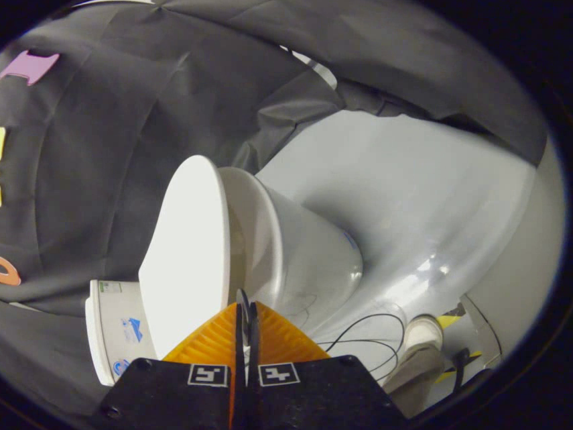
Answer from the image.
Measured from the camera, the tank at (111, 331) is 31 cm away.
The nearer to the camera, of the point at (110, 103) and the point at (133, 173), is the point at (110, 103).
As the crow flies, the tank at (111, 331) to the point at (146, 85) is 89 cm.
In terms of distance to the camera, between the point at (156, 211) and the point at (326, 168) the larger belongs to the point at (156, 211).
The segment joining the point at (156, 211) and the point at (326, 168) has a length of 79 cm.
The distance from the camera to the point at (348, 194) is 68 cm.
